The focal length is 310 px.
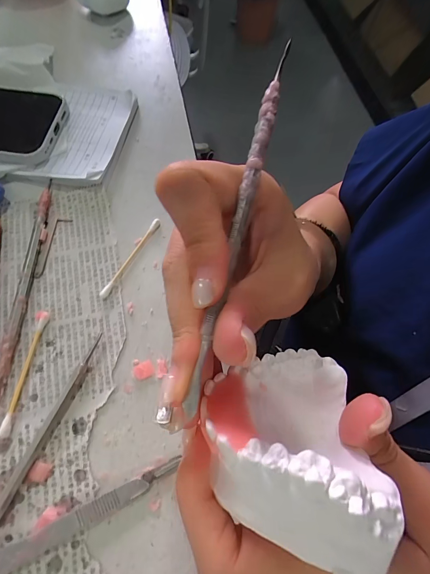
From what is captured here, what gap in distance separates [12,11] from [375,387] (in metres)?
0.551

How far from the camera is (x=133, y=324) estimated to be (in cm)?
20.4

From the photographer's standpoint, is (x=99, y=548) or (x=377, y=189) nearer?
(x=99, y=548)

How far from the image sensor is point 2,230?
8.99 inches

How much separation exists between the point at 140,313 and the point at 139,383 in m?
0.045

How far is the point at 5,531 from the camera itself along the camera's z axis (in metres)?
0.158

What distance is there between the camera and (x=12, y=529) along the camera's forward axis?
15.8 cm

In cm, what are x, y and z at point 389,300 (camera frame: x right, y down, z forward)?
(13.1, 1.0, 23.3)

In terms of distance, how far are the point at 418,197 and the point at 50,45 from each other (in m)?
0.388

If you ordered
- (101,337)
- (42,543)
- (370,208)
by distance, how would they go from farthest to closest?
1. (370,208)
2. (101,337)
3. (42,543)

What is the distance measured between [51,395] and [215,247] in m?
0.148

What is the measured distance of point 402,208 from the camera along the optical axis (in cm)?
24.5

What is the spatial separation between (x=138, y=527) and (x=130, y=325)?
0.109 m

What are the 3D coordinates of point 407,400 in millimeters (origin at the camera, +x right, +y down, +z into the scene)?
(130, 77, 210)

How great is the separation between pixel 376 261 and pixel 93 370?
22.7cm

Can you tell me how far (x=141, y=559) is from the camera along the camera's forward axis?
15.5 centimetres

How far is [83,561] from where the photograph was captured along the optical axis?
154 millimetres

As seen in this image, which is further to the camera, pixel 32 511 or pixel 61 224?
pixel 61 224

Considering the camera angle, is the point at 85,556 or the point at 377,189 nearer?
the point at 85,556

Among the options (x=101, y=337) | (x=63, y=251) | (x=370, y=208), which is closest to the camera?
(x=101, y=337)

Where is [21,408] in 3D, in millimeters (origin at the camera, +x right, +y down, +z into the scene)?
(-113, 71, 180)

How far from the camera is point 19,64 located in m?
0.270

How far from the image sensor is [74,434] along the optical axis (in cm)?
17.7
